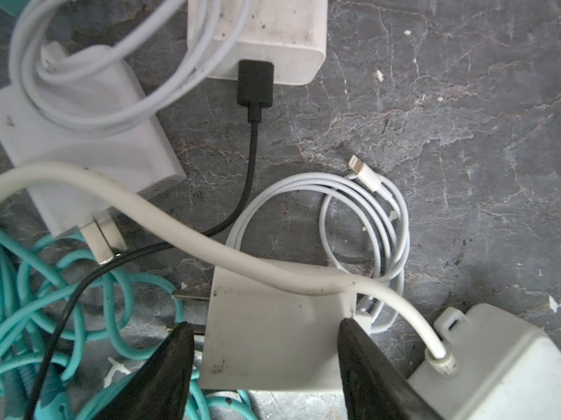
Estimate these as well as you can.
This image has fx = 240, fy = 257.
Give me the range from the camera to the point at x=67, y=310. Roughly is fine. 96 mm
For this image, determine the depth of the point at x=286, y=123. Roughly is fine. 122 mm
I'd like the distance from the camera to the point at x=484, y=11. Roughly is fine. 136 mm
